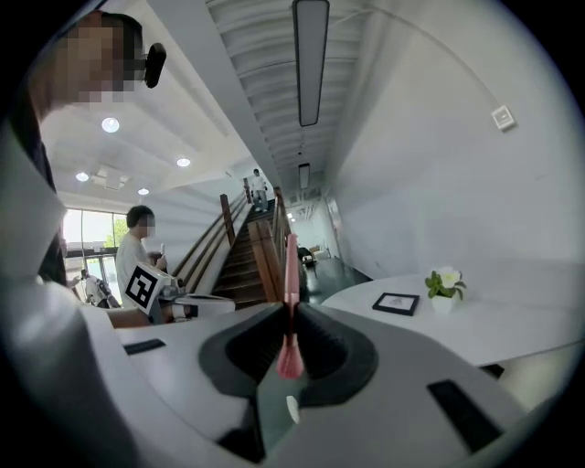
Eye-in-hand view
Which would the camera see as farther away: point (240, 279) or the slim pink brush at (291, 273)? point (240, 279)
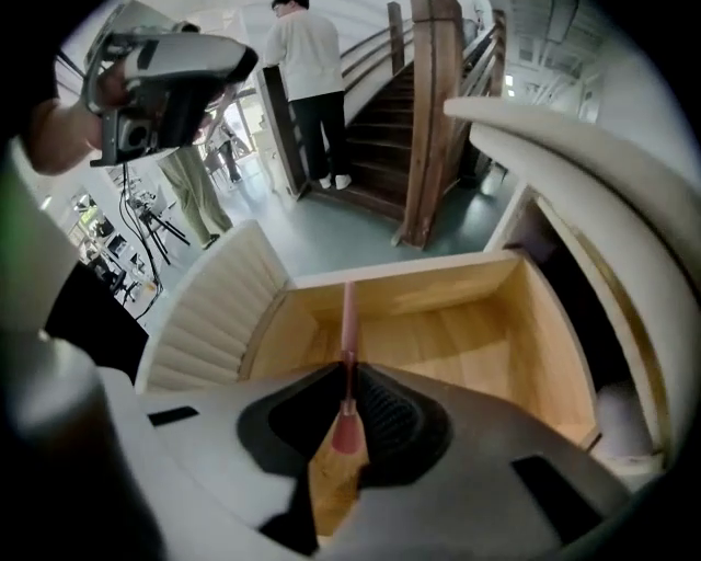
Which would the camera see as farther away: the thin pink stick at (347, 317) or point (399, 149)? point (399, 149)
